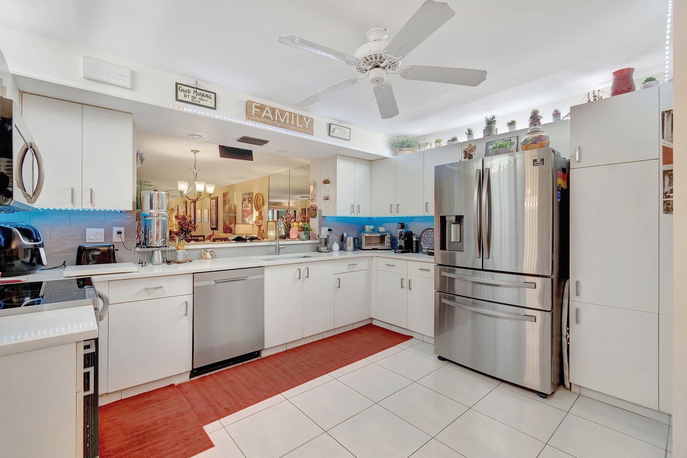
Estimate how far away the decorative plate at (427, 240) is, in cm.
393.4
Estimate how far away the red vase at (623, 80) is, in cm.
212.9
